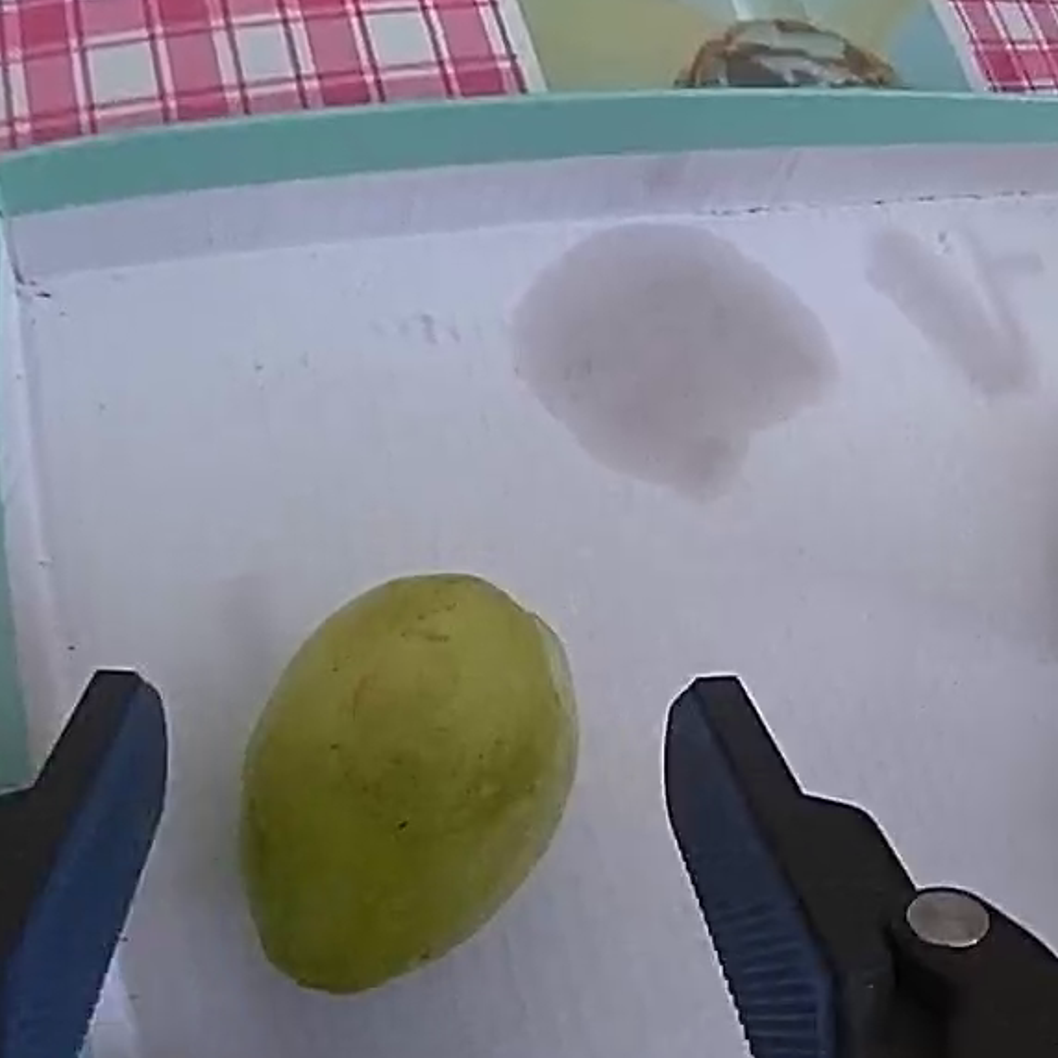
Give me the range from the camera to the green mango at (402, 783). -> 4.7 inches
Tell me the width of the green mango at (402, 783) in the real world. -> 1.5 inches
